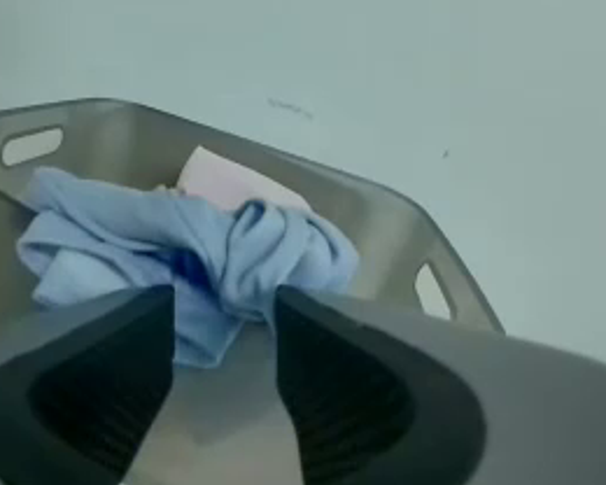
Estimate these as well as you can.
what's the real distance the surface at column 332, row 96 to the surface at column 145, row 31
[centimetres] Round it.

21

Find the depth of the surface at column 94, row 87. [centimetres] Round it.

33

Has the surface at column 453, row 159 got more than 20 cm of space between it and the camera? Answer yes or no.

Yes

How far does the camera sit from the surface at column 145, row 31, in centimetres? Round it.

30

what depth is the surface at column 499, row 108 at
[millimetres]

339

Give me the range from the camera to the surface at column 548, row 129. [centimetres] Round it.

35

